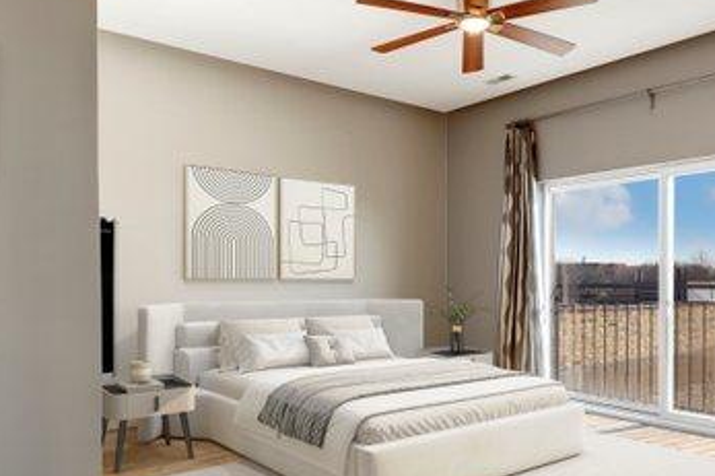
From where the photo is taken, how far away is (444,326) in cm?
689

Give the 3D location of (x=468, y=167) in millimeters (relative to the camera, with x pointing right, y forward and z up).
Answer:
(1188, 6825, 718)

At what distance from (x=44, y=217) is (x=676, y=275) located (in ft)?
15.1

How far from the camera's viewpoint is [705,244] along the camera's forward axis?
16.1ft

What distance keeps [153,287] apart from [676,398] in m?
4.30

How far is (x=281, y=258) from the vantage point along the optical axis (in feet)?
19.1

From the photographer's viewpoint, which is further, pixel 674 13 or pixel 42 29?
pixel 674 13

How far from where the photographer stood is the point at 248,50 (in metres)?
5.33

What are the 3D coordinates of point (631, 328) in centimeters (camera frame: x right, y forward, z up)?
(243, 545, -80)

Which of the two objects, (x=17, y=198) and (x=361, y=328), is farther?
(x=361, y=328)

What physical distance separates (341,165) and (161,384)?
9.35ft

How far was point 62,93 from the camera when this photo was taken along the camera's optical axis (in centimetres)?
220

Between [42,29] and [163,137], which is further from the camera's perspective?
[163,137]

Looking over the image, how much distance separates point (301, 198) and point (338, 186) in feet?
1.48

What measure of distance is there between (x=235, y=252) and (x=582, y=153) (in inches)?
123

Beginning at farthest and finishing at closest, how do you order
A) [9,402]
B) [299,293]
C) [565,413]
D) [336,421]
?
[299,293] → [565,413] → [336,421] → [9,402]

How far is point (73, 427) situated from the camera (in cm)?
213

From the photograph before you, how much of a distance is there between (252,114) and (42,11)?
363 centimetres

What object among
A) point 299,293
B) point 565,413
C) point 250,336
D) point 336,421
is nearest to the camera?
point 336,421

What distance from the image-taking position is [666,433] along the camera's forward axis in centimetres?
461

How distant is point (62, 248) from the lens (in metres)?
2.16

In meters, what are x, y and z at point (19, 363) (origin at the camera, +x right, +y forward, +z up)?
(-1.03, 2.06, -0.40)

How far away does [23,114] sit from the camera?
2135mm
